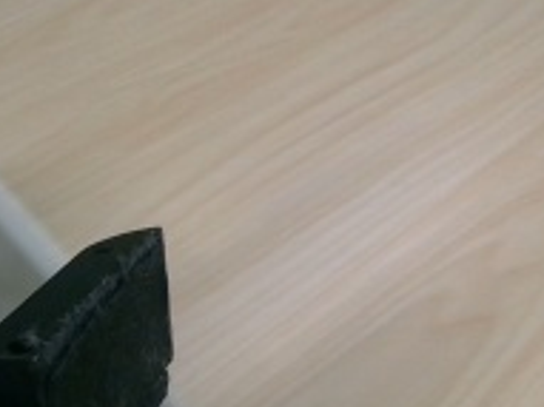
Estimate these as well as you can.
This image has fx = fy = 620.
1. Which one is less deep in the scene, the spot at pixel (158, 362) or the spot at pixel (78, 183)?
spot at pixel (158, 362)
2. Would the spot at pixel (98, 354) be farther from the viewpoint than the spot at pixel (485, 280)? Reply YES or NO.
NO.
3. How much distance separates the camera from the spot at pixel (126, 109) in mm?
308
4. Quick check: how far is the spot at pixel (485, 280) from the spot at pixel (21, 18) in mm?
269
